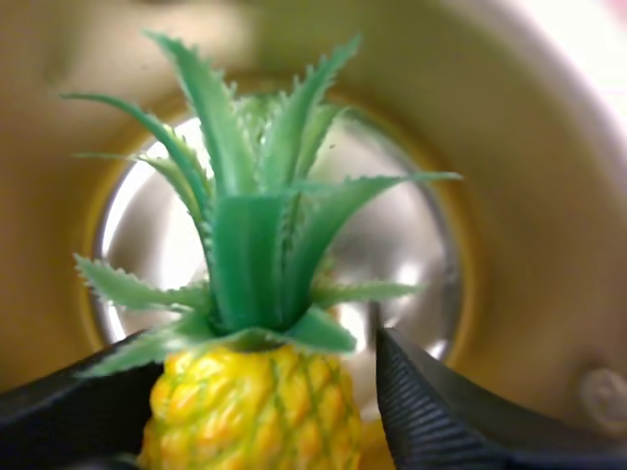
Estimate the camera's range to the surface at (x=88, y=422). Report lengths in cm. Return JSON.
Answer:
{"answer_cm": 7.5}
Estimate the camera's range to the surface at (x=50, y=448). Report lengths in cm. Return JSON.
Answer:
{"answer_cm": 6.6}
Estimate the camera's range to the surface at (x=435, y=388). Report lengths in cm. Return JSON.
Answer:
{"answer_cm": 7.4}
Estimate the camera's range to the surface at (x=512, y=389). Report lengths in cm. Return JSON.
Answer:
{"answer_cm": 13.6}
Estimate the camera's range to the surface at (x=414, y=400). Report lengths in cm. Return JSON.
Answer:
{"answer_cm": 8.1}
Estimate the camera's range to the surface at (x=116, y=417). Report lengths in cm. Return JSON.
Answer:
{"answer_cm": 8.3}
